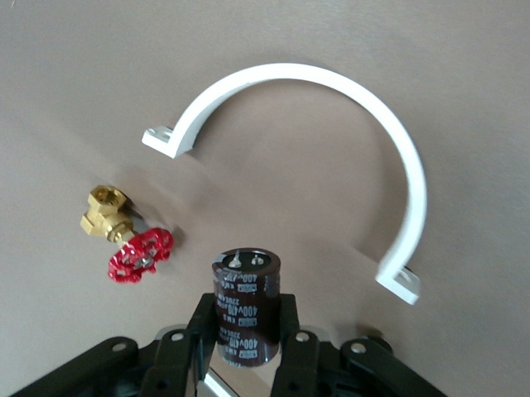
In the camera's frame, with x right, y down, z forward, what is the (x, y, z) position of the dark brown cylindrical capacitor in inches? (-0.4, 1.1, 5.1)
Can you work out the 3D position of the white curved clip relative to the camera? Please use x right, y down, z forward and give the numbers in inches. (-2.3, -1.5, 7.9)
Give three numbers, x, y, z, in inches: the position of the red valve handle relative to the camera, with axes x right, y down, z forward. (-3.3, 1.3, 9.1)
